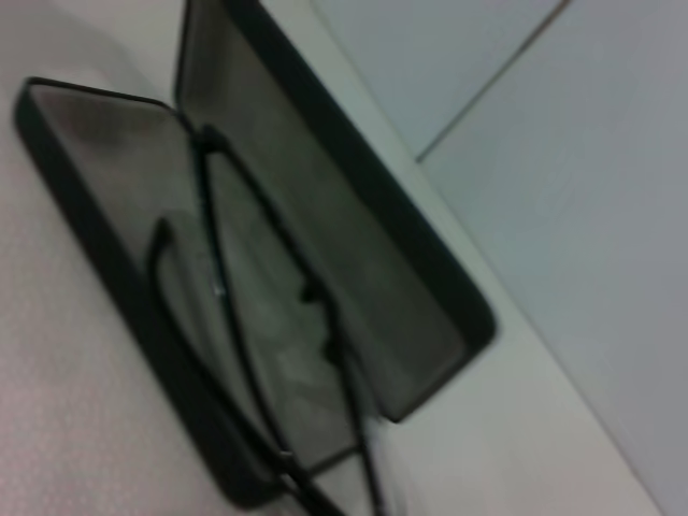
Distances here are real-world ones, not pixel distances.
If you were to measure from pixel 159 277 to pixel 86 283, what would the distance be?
2.1 cm

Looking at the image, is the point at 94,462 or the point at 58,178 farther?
the point at 58,178

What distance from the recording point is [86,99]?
0.757 ft

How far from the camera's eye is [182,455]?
0.596 ft

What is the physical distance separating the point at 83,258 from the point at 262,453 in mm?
82

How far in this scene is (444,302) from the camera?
0.595ft

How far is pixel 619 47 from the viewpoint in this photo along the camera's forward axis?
0.37 meters

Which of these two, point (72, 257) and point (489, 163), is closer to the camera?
point (72, 257)

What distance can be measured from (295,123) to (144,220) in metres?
0.06

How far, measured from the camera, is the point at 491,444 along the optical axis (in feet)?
0.99

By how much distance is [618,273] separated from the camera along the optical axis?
1.274 ft

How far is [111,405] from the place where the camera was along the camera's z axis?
0.18 m

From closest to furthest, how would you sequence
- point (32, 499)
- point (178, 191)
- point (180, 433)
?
1. point (32, 499)
2. point (180, 433)
3. point (178, 191)

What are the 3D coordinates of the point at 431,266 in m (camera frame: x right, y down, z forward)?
(0.022, 0.002, 0.181)

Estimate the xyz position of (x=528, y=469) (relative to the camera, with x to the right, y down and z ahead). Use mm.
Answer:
(84, 100, 311)

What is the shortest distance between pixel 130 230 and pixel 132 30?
0.471 ft

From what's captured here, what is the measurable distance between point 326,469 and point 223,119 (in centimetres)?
12.9

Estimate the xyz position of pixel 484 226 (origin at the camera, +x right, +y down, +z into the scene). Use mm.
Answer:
(88, -22, 433)

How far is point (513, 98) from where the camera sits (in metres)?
0.41

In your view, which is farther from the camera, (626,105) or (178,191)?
(626,105)

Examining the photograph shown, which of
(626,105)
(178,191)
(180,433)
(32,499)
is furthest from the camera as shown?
(626,105)

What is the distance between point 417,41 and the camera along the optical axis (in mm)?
441

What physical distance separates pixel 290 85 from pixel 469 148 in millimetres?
254
